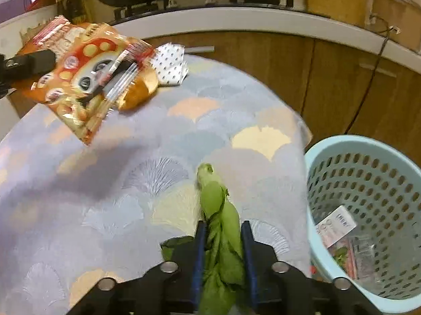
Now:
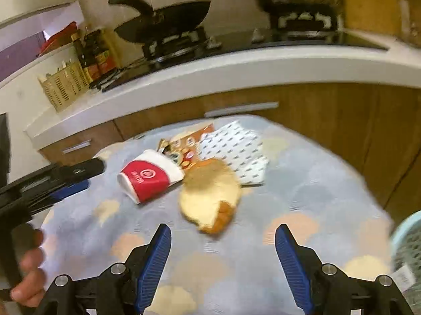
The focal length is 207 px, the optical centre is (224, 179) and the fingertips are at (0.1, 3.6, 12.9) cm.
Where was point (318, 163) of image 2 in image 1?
[234, 76]
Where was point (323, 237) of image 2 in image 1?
[223, 111]
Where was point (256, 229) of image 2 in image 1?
[165, 107]
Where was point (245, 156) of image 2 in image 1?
[167, 63]
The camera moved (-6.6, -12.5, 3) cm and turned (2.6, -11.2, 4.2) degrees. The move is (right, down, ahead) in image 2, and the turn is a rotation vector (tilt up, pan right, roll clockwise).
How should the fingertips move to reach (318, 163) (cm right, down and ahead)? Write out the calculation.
In image 1: (234, 76)
Lens distortion: too large to triangulate
Depth by eye ≈ 25.2 cm
Right of the camera ≈ 12.4 cm
Down from the camera ≈ -2.0 cm
From the fingertips = (right, down, depth) - fingertips = (12.4, -2.0, 25.2) - (0.1, 3.6, 12.9) = (12.3, -5.6, 12.3) cm
If I closed now, would that point be between the fingertips? no
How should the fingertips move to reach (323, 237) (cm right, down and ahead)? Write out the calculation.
In image 1: (223, 111)
Lens distortion: too large to triangulate
Depth by eye ≈ 18.7 cm
Right of the camera ≈ 10.1 cm
Down from the camera ≈ 5.9 cm
From the fingertips = (right, down, depth) - fingertips = (10.1, 5.9, 18.7) - (0.1, 3.6, 12.9) = (10.0, 2.3, 5.8) cm
If I closed now, would that point be between the fingertips? no
